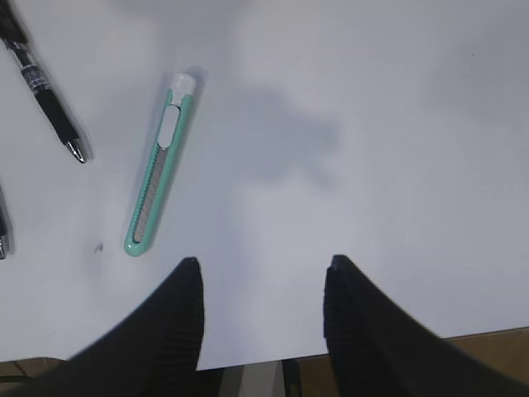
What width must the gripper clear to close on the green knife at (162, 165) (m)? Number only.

0.015

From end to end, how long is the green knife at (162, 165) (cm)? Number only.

12.7

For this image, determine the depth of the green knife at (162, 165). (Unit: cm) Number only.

27.2

